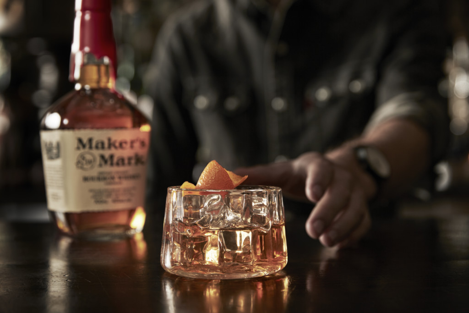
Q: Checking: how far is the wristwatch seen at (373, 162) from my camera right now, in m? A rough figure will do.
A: 0.77 m.
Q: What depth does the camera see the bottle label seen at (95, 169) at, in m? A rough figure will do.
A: 0.66 m.
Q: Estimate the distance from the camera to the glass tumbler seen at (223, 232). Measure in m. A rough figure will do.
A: 0.52 m.
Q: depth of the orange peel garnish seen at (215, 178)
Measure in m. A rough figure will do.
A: 0.55 m.
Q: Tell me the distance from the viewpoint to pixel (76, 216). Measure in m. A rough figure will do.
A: 0.67 m.
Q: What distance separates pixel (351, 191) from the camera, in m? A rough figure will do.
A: 0.64 m.
